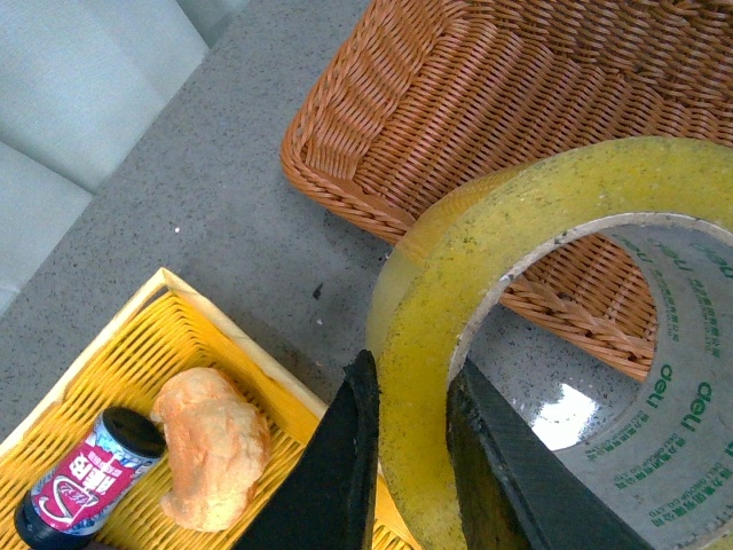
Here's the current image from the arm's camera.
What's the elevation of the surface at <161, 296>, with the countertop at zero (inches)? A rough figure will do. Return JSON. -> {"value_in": 2}
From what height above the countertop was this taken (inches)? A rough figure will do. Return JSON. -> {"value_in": 13}
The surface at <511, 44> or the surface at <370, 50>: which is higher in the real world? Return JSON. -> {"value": "surface at <370, 50>"}
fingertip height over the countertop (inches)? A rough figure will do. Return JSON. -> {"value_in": 8}
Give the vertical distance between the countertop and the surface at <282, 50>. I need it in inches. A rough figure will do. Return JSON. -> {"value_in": 0}
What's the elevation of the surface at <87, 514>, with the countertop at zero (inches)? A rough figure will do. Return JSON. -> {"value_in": 2}
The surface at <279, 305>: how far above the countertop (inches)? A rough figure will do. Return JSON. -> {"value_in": 0}
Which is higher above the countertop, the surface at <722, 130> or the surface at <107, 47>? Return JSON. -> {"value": "surface at <107, 47>"}
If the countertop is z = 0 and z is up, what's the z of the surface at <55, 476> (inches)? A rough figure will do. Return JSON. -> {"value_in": 2}
